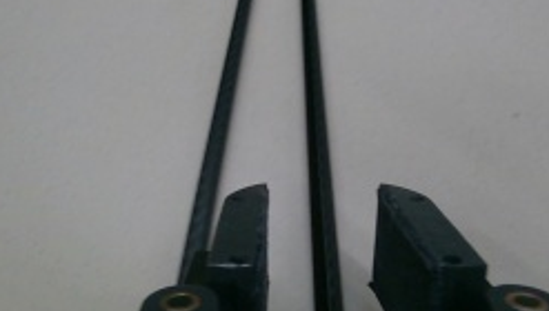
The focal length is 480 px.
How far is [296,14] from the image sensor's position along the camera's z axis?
0.589 feet

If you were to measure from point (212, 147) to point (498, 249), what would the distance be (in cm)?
8.6

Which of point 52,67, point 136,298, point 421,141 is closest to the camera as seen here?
point 136,298

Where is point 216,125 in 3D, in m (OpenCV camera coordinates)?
(-0.018, -0.009, 0.153)

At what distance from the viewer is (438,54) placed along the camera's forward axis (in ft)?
0.539

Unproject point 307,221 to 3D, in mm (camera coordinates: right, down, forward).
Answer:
(9, 18, 132)

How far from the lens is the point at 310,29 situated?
0.174 metres

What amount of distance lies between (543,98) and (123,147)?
13.2cm

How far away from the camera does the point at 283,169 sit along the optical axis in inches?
5.59

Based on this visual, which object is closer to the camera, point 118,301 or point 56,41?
point 118,301

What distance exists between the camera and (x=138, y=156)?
0.486ft

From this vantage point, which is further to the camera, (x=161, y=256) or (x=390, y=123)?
(x=390, y=123)

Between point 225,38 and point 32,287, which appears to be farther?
point 225,38

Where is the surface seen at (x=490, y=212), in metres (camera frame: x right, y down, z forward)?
(0.059, 0.016, 0.130)

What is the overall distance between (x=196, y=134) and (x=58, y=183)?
0.143ft

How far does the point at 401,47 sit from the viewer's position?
0.167 m

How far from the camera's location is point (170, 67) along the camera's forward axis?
16.9cm

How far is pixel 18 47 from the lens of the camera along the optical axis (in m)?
0.179

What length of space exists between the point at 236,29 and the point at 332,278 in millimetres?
98

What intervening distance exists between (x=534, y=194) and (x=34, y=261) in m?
0.139

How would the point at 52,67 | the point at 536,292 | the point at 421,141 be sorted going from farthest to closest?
the point at 52,67 > the point at 421,141 > the point at 536,292

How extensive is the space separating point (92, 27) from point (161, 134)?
0.196 ft

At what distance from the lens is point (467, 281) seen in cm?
7.0
